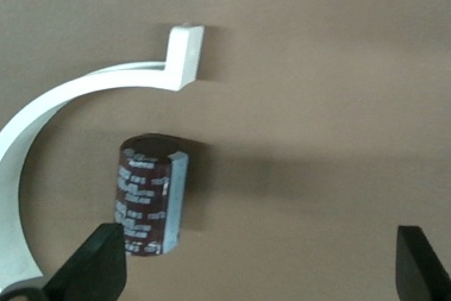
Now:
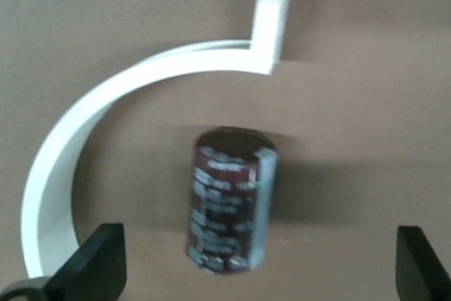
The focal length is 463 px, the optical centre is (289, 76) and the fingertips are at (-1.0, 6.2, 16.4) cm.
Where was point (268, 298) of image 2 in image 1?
[185, 281]
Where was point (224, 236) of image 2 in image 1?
[140, 223]
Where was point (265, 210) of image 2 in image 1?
[178, 202]
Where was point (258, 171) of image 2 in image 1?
[171, 170]
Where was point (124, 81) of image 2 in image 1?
[63, 93]
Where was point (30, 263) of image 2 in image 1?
out of view
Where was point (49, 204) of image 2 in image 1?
out of view
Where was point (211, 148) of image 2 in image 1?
[132, 149]
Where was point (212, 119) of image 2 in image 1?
[140, 126]
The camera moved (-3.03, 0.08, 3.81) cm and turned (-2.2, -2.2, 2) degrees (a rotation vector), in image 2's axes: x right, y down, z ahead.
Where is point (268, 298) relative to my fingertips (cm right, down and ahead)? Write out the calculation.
In image 1: (185, 281)
Lens distortion: small
Without the rotation = (185, 281) rotated by (2.2, 2.2, -2) degrees = (212, 262)
Disparity in x = 212 - 268 = -56 px
Pixels from centre = 212 - 289 = -77 px
Depth = (focal length * move right - pixels from centre * move ahead) / disparity = (463 * (-3.03) - (-77) * 3.81) / (-56) = (-1402.89 - (-293.37)) / (-56) = -1109.52 / (-56) = 19.8 cm
Right of the camera = (x - centre x) * depth / focal length = (268 - 289) * 19.8 / 463 = -0.9 cm
Down from the camera = (y - centre y) * depth / focal length = (298 - 76) * 19.8 / 463 = 9.5 cm
From the fingertips = (right, down, depth) - fingertips = (-0.9, 9.5, 19.8) - (-1.0, 6.2, 16.4) = (0.1, 3.3, 3.4) cm
Is that point where the fingertips would close? no
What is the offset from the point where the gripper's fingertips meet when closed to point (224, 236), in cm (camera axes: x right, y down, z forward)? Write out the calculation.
In image 1: (140, 223)
Lens distortion: small
Without the rotation = (140, 223) rotated by (2.2, 2.2, -2) degrees = (166, 207)
Disparity in x = 166 - 224 = -58 px
Pixels from centre = 166 - 289 = -123 px
Depth = (focal length * move right - pixels from centre * move ahead) / disparity = (463 * (-3.03) - (-123) * 3.81) / (-58) = (-1402.89 - (-468.63)) / (-58) = -934.26 / (-58) = 16.1 cm
Right of the camera = (x - centre x) * depth / focal length = (224 - 289) * 16.1 / 463 = -2.3 cm
Down from the camera = (y - centre y) * depth / focal length = (236 - 76) * 16.1 / 463 = 5.6 cm
From the fingertips = (right, down, depth) - fingertips = (-2.3, 5.6, 16.1) - (-1.0, 6.2, 16.4) = (-1.3, -0.6, -0.3) cm
Is that point where the fingertips would close? yes
